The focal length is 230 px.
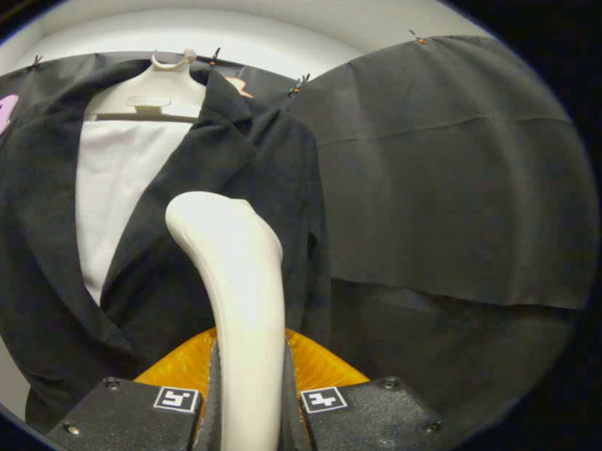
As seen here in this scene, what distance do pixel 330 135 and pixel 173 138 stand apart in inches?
19.64

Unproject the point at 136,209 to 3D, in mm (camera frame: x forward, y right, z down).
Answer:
(136, -115, -15)

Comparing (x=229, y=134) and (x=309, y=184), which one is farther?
(x=309, y=184)

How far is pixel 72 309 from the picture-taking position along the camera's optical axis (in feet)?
0.298

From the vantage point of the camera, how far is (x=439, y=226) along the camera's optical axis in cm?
38.0

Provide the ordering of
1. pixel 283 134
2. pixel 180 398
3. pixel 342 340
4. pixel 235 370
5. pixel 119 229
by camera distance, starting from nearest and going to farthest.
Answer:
pixel 180 398 → pixel 235 370 → pixel 119 229 → pixel 283 134 → pixel 342 340

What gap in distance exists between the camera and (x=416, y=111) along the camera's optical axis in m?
0.406

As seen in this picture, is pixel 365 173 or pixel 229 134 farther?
pixel 365 173

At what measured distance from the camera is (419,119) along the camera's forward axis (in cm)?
40.3

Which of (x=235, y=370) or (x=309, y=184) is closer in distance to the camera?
(x=235, y=370)

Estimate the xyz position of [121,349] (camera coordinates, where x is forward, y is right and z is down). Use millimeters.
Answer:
(114, -132, 111)

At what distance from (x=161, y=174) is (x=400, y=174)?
43.7cm

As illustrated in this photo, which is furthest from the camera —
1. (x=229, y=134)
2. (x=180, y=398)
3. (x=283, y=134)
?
(x=283, y=134)

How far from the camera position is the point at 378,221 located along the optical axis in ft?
1.563

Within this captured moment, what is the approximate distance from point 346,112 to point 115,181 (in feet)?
1.902

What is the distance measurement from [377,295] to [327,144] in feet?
1.433

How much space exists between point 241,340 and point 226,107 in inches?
8.48

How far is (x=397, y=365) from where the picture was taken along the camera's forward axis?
15.23 inches

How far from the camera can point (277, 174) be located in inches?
8.04

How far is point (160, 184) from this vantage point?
14.3cm

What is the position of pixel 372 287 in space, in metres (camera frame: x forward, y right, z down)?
(0.469, 0.157, 0.146)

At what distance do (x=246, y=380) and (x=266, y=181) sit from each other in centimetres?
16.9

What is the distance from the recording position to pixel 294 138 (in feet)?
0.774
